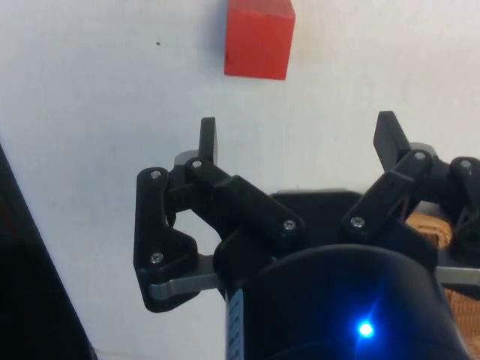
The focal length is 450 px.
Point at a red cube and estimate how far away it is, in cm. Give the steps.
Position in the image: (260, 25)
Edges: (226, 35), (291, 40)
Size in pixels = √((291 - 226)² + (40 - 35)²) = 65 px
Actual size ≈ 4.5 cm
Depth = focal length · actual size / size in pixels = 450 · 4.5 / 65 = 31.2 cm
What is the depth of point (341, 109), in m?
0.423
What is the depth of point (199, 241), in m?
0.529
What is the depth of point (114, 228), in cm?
51.4
